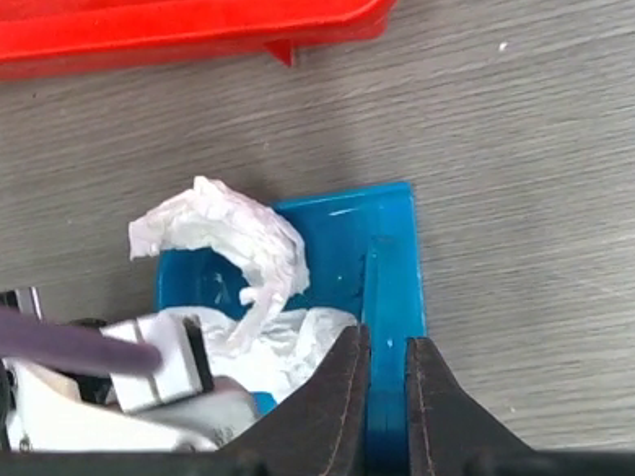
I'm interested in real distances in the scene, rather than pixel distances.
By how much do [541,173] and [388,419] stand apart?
189 mm

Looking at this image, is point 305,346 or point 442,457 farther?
point 305,346

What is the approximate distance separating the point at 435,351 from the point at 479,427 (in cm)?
4.0

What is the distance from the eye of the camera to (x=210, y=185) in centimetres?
25.4

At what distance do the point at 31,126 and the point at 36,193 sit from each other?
32 millimetres

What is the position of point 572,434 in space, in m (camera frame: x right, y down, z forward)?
(0.110, 0.085, 0.260)

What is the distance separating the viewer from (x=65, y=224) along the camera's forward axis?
0.33 meters

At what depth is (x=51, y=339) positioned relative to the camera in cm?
10.5

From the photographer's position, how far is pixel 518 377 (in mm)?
266

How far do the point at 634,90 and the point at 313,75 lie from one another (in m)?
0.14

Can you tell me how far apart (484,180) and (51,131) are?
0.686 ft

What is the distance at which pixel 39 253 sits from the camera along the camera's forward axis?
0.33 metres

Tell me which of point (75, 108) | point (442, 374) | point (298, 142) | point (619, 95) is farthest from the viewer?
point (75, 108)

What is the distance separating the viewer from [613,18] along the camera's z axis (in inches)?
9.99

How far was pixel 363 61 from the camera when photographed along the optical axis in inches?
11.19

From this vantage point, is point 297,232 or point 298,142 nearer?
point 297,232

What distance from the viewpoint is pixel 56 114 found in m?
0.33

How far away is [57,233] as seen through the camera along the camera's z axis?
328mm

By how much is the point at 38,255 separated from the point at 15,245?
1.3 centimetres

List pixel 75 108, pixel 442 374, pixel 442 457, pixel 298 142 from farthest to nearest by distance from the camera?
pixel 75 108
pixel 298 142
pixel 442 374
pixel 442 457

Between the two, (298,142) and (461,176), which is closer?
(461,176)

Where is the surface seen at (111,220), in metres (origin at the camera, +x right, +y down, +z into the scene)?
(-0.097, -0.008, 0.320)

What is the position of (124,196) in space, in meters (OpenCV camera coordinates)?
(-0.090, -0.019, 0.318)
